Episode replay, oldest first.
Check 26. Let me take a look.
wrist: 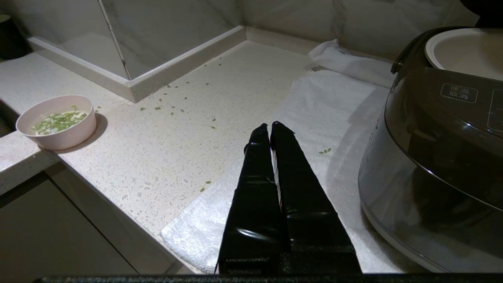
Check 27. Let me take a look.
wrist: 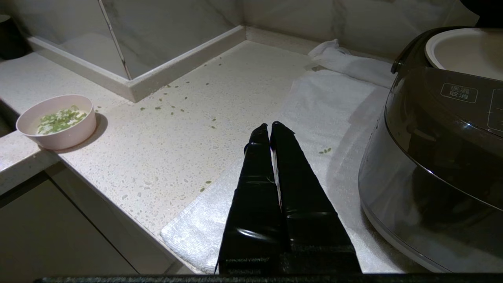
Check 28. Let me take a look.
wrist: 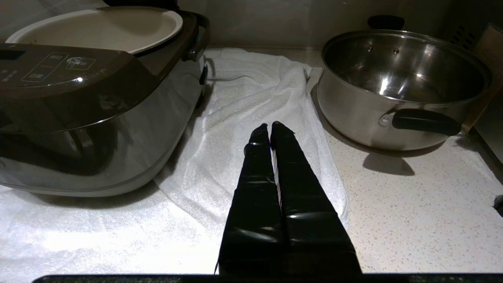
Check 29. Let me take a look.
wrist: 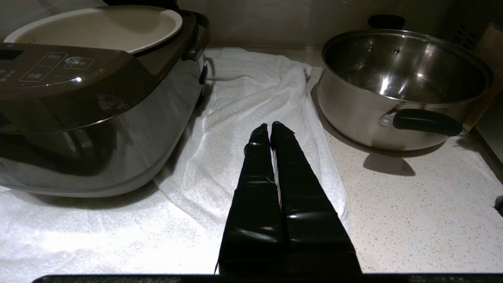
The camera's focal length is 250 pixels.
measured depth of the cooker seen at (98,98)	233 mm.
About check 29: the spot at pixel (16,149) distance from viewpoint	246 mm.
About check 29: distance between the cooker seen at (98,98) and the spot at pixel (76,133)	41 mm.
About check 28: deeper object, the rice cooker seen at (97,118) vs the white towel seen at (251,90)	The white towel.
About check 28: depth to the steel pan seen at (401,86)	495 mm.
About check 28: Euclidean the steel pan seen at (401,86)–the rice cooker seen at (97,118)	523 mm.
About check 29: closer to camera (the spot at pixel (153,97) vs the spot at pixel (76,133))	The spot at pixel (76,133).
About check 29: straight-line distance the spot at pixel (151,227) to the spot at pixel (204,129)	185 mm.
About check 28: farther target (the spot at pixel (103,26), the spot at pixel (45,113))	The spot at pixel (103,26).
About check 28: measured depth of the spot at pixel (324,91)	435 mm.
